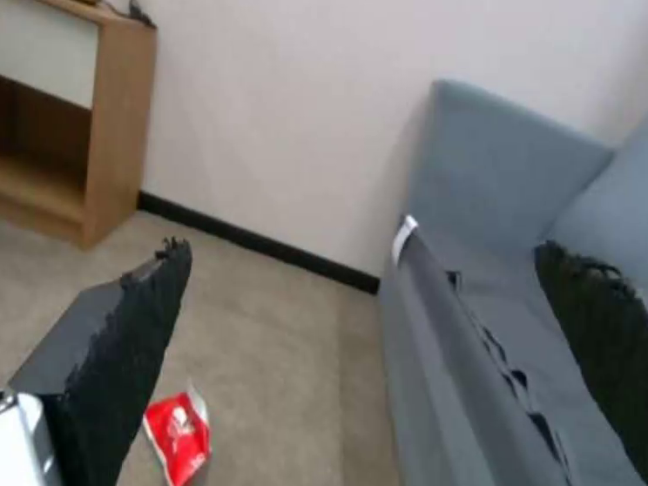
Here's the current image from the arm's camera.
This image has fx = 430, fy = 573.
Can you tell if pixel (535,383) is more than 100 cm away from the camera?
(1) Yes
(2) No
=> (2) No
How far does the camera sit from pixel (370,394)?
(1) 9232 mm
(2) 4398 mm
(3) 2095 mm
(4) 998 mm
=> (4) 998 mm
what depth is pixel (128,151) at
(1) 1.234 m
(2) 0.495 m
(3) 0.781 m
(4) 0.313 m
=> (1) 1.234 m
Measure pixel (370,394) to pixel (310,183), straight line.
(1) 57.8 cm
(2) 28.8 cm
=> (1) 57.8 cm
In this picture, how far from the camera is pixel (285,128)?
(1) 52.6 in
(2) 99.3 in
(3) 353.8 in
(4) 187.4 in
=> (1) 52.6 in
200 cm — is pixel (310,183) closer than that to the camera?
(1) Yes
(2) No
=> (1) Yes
